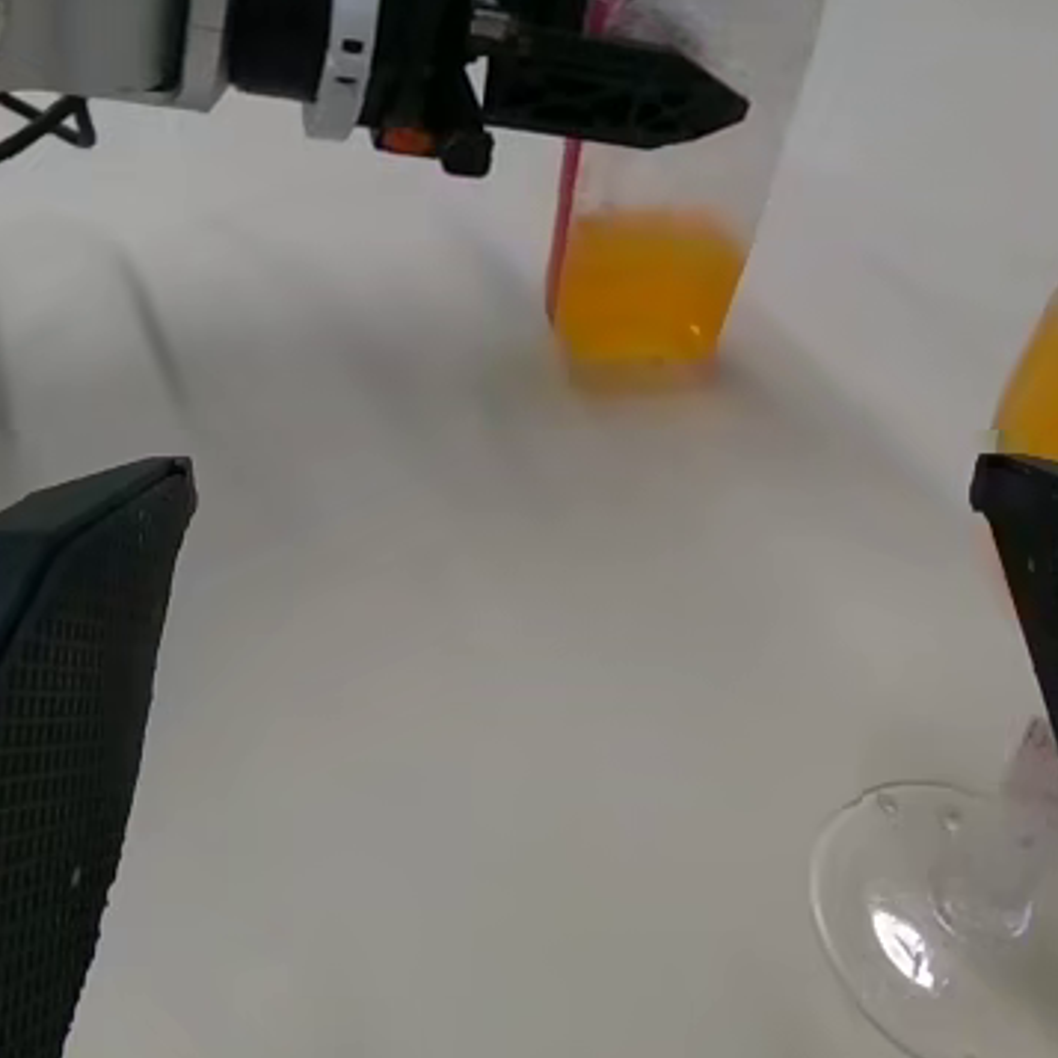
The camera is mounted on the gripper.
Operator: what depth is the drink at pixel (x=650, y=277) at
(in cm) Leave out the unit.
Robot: 38.3
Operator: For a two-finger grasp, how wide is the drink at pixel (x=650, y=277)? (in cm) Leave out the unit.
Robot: 6.0
